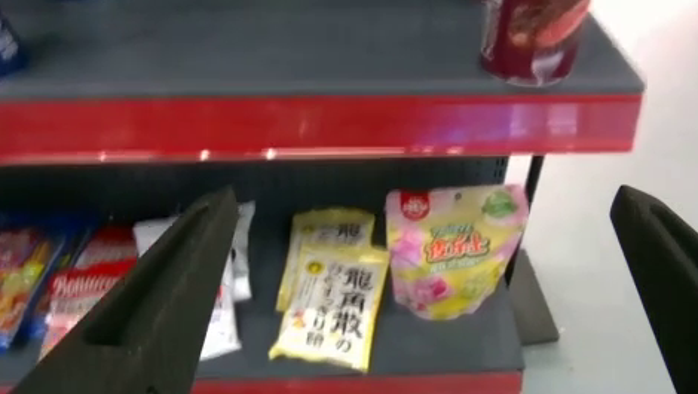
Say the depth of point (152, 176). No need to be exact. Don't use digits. Eighty centimetres
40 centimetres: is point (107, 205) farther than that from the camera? Yep
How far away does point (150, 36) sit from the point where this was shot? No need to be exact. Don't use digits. Forty-one centimetres
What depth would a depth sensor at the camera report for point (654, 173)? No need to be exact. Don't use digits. One hundred fifty-eight centimetres
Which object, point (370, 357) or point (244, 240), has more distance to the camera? Point (244, 240)
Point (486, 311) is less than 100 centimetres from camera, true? Yep
